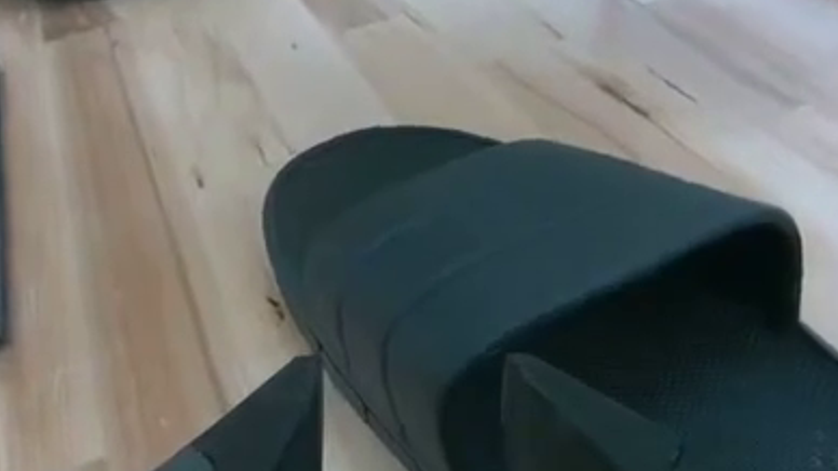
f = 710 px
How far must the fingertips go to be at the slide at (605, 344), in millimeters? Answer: ~62 mm
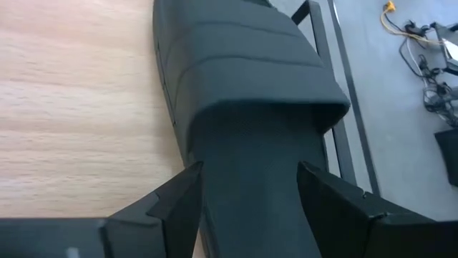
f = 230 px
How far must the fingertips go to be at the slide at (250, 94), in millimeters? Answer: ~35 mm
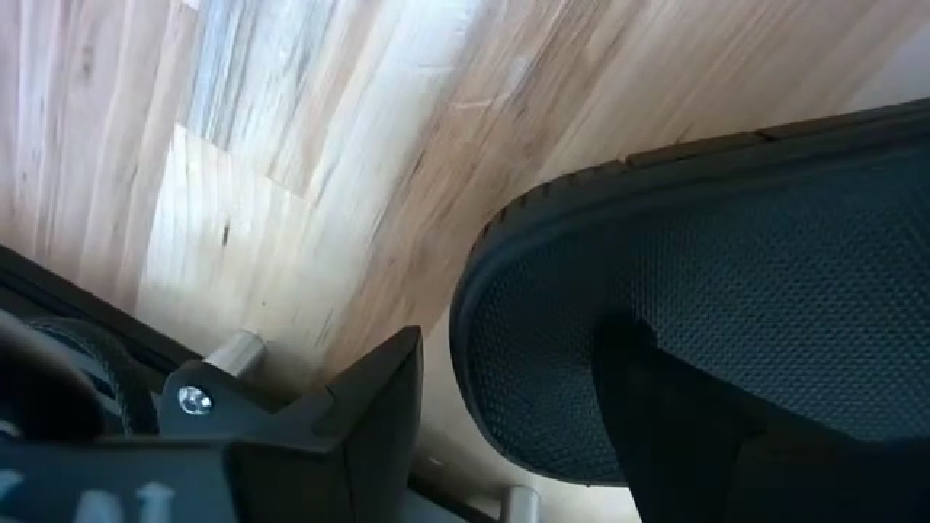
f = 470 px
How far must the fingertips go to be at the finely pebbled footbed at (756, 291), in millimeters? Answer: ~54 mm
